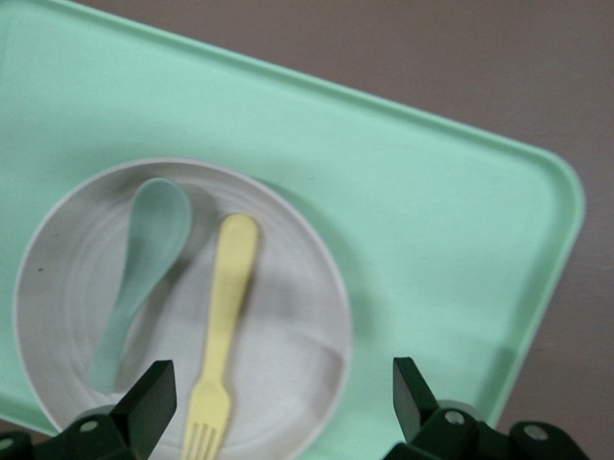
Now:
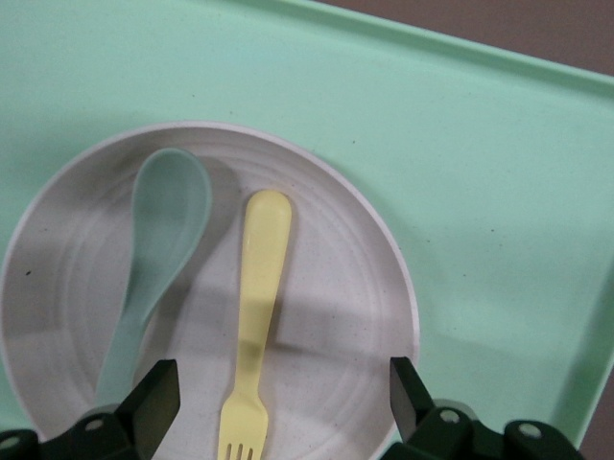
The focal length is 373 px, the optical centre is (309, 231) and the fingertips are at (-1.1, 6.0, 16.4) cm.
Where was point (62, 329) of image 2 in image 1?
[65, 317]
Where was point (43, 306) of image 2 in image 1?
[51, 297]
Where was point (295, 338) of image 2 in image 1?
[256, 333]
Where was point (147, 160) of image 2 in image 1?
[141, 186]
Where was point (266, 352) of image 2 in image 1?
[231, 345]
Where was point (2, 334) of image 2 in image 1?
[15, 320]
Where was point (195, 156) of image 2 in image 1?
[180, 185]
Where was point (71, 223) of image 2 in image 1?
[78, 231]
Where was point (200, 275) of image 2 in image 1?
[180, 279]
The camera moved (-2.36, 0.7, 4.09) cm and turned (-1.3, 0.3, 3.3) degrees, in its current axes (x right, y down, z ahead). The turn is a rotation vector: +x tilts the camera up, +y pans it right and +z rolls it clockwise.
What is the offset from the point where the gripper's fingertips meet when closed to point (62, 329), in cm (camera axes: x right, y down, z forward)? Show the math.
Same point in image 1: (65, 317)
Lens distortion: small
Corrected for the turn = (65, 317) rotated by (1.3, -0.3, -3.3) degrees = (69, 322)
Parallax in x = 69 - 62 = 7 px, too small to triangulate
Estimated depth ≈ 19.0 cm
Right of the camera ≈ -12.7 cm
Down from the camera ≈ 5.1 cm
From the fingertips = (right, down, depth) - fingertips = (-12.7, 5.1, 19.0) - (-1.1, 6.0, 16.4) = (-11.6, -0.9, 2.6) cm
Between the fingers? no
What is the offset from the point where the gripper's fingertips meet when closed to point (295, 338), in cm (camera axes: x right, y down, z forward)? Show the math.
Same point in image 1: (256, 333)
Lens distortion: small
Corrected for the turn = (256, 333) rotated by (1.3, -0.3, -3.3) degrees = (260, 327)
Parallax in x = 260 - 295 = -35 px
Pixels from centre = 260 - 309 = -49 px
Depth = (focal length · move right - pixels from centre · move ahead) / parallax = (373 · (-2.36) - (-49) · 4.09) / (-35) = (-880.28 - (-200.41)) / (-35) = -679.87 / (-35) = 19.4 cm
Right of the camera = (x - centre x) · depth / focal length = (295 - 309) · 19.4 / 373 = -0.7 cm
Down from the camera = (y - centre y) · depth / focal length = (338 - 231) · 19.4 / 373 = 5.6 cm
From the fingertips = (right, down, depth) - fingertips = (-0.7, 5.6, 19.4) - (-1.1, 6.0, 16.4) = (0.4, -0.4, 3.0) cm
Between the fingers? no
